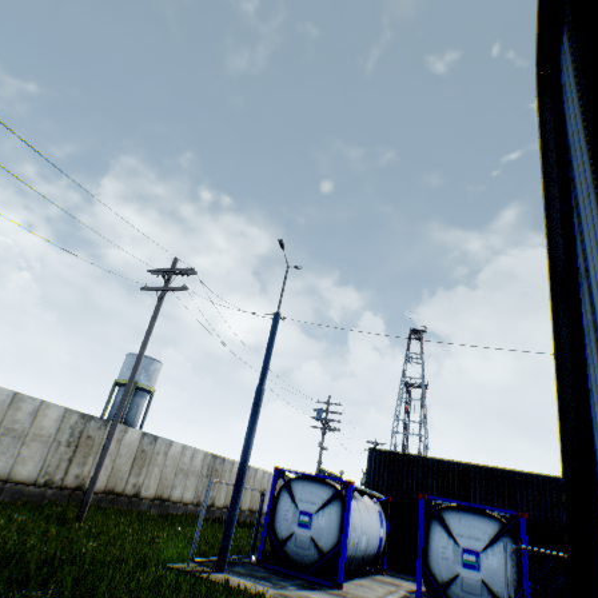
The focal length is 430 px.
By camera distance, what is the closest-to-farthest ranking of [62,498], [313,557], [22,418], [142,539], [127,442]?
1. [142,539]
2. [313,557]
3. [22,418]
4. [62,498]
5. [127,442]

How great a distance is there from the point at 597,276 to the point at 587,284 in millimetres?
655

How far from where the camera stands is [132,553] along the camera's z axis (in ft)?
38.2

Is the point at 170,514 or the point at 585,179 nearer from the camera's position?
the point at 585,179

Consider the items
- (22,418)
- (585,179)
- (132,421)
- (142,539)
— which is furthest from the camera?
(132,421)

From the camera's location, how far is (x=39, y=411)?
1692 cm

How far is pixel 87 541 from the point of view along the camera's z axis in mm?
12036

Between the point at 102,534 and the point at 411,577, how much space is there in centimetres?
1481

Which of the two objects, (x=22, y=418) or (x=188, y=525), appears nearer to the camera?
(x=22, y=418)

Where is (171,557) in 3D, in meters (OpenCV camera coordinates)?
(-3.52, 7.02, 12.30)

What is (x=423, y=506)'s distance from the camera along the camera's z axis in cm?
1394

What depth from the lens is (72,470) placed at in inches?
725

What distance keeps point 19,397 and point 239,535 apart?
1124cm

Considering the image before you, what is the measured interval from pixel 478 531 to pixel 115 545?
10.3 m

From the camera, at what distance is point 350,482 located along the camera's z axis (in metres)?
15.0

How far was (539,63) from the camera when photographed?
8.71 metres

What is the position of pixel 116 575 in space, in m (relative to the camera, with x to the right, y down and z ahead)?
(-3.53, 5.30, 8.66)

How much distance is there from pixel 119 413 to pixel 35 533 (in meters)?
4.16

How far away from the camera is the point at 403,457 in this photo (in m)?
28.3

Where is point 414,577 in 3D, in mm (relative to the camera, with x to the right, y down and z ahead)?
(5350, 12801, 21039)

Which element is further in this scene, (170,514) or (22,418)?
(170,514)

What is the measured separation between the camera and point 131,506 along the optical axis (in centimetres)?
2152

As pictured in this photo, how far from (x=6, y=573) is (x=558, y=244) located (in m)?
11.8
